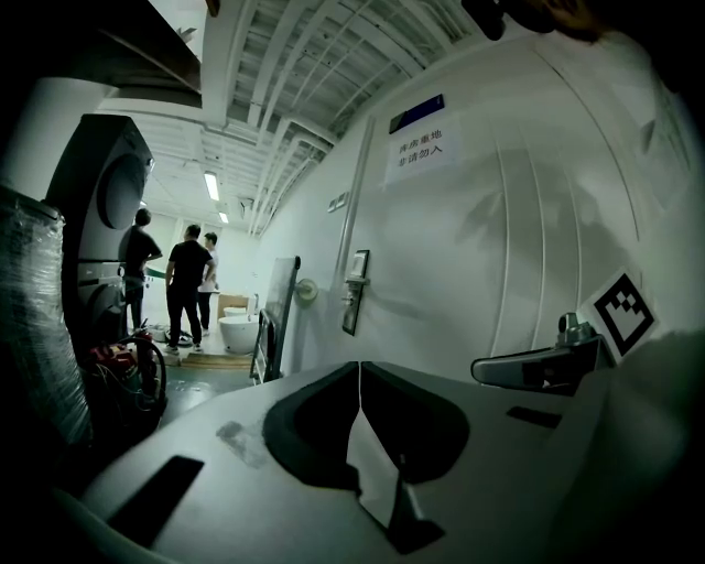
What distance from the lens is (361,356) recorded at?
1.854 ft

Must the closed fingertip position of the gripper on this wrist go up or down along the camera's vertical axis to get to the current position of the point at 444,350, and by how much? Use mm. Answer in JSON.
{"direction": "down", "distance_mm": 115}

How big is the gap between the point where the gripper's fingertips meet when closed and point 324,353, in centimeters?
72.8

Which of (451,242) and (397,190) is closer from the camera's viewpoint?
(451,242)

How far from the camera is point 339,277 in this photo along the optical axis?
2.521ft

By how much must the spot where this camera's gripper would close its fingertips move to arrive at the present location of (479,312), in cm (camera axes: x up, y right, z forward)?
(-1.5, 26.5, 20.4)

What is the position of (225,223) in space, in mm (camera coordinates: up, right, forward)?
(1709, -3801, 4004)

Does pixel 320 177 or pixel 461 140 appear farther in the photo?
pixel 320 177

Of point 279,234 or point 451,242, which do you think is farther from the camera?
point 279,234

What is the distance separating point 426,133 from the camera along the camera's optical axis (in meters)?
0.47

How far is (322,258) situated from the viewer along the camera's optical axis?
1.00 meters

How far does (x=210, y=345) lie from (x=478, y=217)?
3026 mm

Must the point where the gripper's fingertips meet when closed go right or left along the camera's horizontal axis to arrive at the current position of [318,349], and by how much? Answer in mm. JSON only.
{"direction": "left", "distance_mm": 207}

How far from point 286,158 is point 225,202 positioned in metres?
3.05

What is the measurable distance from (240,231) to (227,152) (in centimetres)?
308.3

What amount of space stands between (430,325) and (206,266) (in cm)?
280.6

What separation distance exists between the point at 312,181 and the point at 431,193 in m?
1.50

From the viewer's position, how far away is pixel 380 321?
0.53 metres

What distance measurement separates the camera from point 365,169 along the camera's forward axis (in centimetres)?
73.4

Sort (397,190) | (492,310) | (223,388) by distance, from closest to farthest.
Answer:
(492,310), (397,190), (223,388)

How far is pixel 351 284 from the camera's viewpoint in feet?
2.09

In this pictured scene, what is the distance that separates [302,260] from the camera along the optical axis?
1290 mm

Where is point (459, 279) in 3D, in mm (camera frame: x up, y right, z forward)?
(5, 248, 360)

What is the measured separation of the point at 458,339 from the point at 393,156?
0.70 m

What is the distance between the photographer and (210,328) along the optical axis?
240.2 centimetres

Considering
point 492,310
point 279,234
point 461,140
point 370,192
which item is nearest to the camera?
point 492,310

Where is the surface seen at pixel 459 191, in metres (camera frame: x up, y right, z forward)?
(0.246, 0.283, 0.377)
